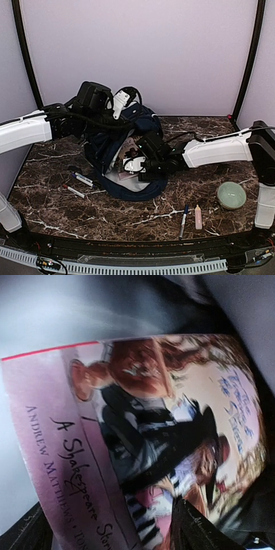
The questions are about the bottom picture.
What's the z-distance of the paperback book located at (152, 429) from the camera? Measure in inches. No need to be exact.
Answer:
4
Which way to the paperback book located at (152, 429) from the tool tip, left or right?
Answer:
right
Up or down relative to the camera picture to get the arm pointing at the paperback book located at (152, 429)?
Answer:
up
